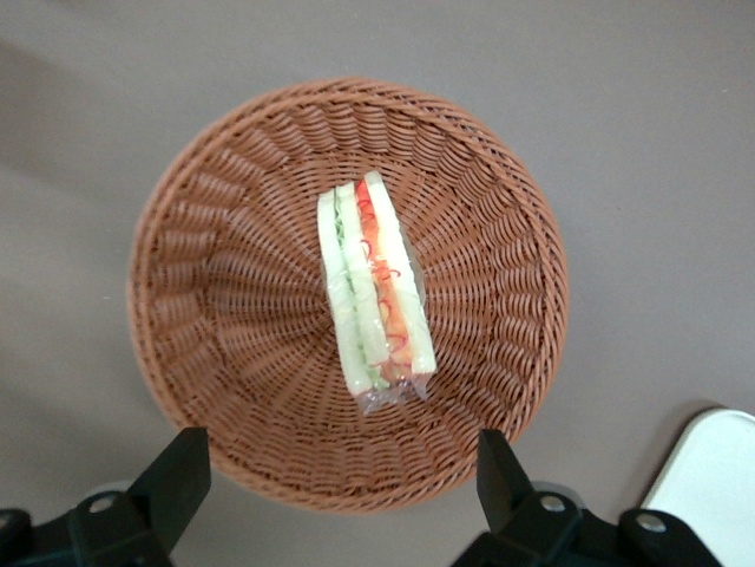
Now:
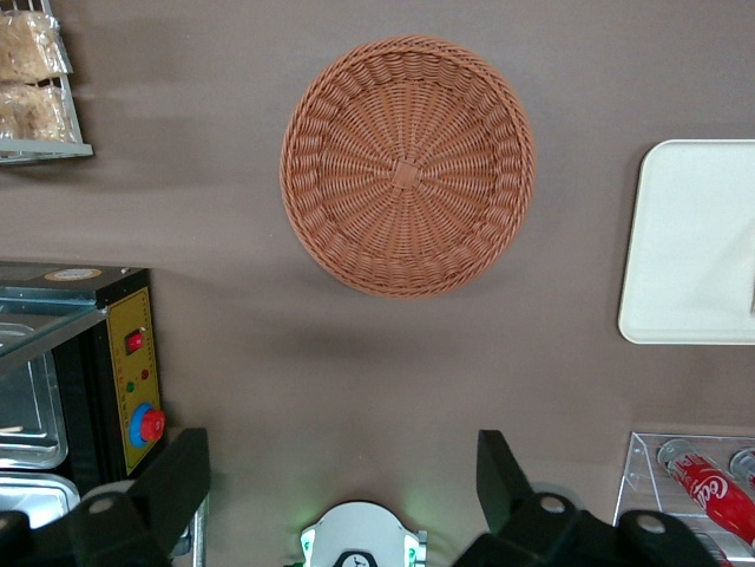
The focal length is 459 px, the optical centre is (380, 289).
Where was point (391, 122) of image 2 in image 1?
hidden
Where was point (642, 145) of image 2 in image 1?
[697, 400]
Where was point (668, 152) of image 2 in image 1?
[728, 425]
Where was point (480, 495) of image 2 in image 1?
on the gripper
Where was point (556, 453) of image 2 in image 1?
out of view
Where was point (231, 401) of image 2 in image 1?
out of view
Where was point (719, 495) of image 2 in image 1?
out of view
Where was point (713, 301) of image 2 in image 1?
out of view
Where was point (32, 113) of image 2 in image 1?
out of view
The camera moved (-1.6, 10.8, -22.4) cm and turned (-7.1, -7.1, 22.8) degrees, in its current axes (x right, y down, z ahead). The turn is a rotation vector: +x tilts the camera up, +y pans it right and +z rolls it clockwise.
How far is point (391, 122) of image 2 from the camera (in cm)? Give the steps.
Same point in image 1: hidden, so can't triangulate
Estimated depth ≈ 55.1 cm
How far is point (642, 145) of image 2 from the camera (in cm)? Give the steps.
Same point in image 1: (697, 400)
Lens distortion: small
Corrected for the turn = (697, 400) rotated by (7.1, 7.1, -22.8) degrees = (796, 196)
Disparity in x = 796 - 642 = 154 px
Pixels from centre = 796 - 380 = 416 px
Depth = (focal length × move right - pixels from centre × move ahead) / disparity = (459 × (-1.6) - 416 × (-22.4)) / 154 = (-734.4 - (-9318.4)) / 154 = 8584 / 154 = 55.7 cm
